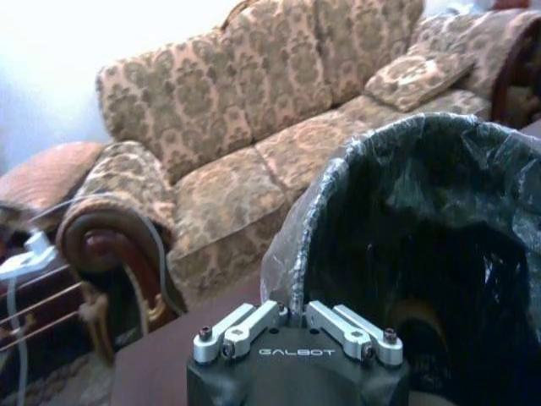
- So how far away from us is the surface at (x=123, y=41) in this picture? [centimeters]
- 160.9cm
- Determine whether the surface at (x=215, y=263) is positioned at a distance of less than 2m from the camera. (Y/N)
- Y
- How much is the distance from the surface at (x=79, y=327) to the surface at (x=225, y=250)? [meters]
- 0.742m
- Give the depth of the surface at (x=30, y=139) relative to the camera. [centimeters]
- 161.1cm
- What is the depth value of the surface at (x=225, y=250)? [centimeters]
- 114.8cm
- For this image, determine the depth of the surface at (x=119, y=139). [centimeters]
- 147.3cm
